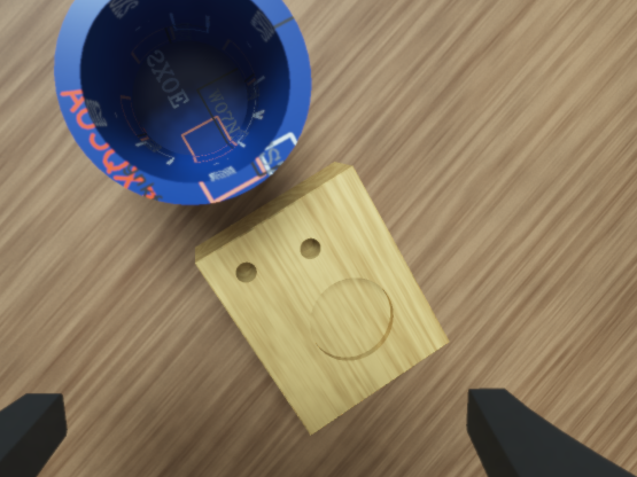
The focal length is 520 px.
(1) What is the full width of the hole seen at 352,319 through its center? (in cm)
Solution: Approx. 3.0cm
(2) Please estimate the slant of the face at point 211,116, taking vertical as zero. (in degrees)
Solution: Approx. 90 degrees
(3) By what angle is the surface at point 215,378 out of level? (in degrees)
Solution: Approx. 0 degrees
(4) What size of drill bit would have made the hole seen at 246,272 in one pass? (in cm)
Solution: Approx. 0.7cm
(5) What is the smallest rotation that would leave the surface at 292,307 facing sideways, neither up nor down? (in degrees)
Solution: Approx. 90 degrees
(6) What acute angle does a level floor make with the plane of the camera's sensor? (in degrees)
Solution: Approx. 18 degrees
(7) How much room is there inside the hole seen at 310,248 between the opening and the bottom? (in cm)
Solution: Approx. 1.2cm
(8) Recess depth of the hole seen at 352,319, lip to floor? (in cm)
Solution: Approx. 0.3cm
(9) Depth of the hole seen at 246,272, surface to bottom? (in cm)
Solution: Approx. 1.2cm
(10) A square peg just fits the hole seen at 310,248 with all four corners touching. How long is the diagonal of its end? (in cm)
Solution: Approx. 0.7cm
